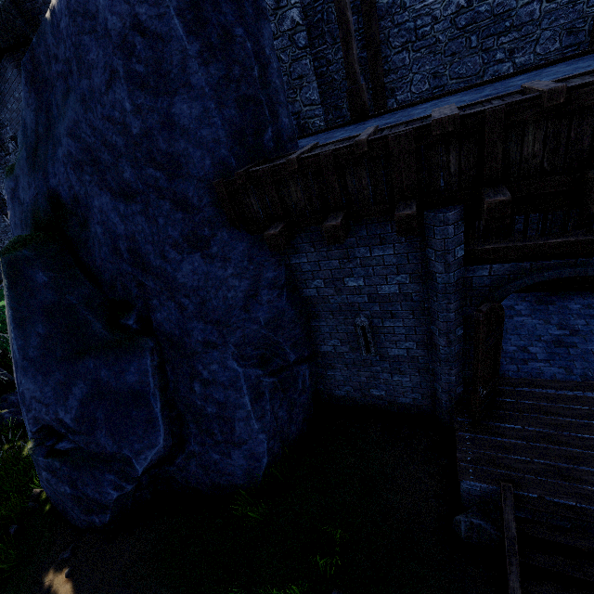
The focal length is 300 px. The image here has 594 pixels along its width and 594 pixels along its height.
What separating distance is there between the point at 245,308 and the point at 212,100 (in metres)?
3.63

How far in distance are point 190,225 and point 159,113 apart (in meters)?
1.90

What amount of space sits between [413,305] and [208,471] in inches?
217

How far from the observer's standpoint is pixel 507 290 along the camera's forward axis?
4320 millimetres

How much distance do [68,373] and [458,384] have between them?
302 inches

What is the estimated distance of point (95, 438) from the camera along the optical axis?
5.96 m

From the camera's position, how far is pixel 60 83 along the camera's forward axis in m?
6.06

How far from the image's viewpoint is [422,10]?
793cm

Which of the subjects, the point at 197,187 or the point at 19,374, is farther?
the point at 19,374

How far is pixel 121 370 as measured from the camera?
5938 mm

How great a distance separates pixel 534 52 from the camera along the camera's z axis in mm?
7680

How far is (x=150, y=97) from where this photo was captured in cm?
505

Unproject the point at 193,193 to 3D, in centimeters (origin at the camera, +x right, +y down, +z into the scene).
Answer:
(-185, -185, 532)

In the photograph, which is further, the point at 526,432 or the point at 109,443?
the point at 109,443

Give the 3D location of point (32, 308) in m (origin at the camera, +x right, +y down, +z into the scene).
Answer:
(-5.24, 0.23, 5.89)

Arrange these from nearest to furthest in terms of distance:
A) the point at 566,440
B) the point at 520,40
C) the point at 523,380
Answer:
the point at 566,440, the point at 523,380, the point at 520,40

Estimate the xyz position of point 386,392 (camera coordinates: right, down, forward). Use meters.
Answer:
(2.02, 2.15, 6.70)

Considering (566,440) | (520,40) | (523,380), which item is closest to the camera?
(566,440)

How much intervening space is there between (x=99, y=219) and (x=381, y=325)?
19.6 ft

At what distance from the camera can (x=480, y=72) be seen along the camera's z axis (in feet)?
27.0

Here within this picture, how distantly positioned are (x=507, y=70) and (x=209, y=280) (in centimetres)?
968

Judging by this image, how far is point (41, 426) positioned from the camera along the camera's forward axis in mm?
6191

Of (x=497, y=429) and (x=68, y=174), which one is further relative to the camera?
(x=68, y=174)
